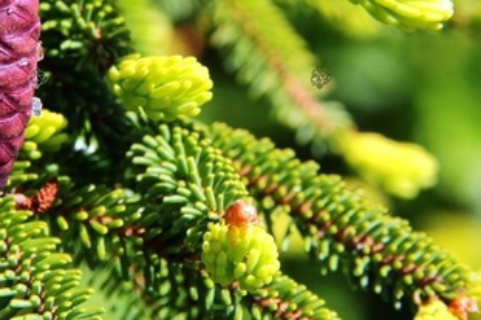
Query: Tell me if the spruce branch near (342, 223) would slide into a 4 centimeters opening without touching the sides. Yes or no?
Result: yes
